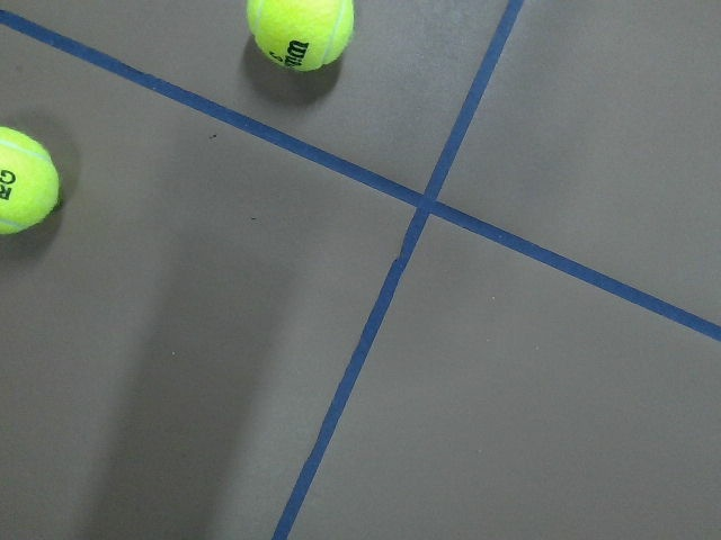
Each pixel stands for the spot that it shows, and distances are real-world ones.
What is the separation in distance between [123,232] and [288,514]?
23.5cm

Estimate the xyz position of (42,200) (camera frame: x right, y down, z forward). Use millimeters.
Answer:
(-203, -43, 331)

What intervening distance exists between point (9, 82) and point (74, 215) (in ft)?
0.344

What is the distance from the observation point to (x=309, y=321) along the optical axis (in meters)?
0.375

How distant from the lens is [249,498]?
37.5 centimetres

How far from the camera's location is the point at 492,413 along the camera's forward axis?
0.381 metres

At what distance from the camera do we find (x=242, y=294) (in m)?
0.373

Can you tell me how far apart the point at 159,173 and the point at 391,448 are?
25.9cm

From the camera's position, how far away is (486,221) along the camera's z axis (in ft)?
1.244

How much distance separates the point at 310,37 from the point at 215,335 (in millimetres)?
211

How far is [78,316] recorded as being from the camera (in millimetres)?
370

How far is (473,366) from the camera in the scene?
38.0cm

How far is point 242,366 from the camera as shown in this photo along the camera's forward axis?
37.4 cm

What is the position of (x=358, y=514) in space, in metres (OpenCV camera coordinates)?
(-0.002, 0.179, 0.378)

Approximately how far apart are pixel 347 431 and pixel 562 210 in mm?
225

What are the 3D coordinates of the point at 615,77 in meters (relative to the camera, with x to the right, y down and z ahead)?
(0.186, -0.140, 0.381)

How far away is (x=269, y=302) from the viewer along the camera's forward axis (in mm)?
374

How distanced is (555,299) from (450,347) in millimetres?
85
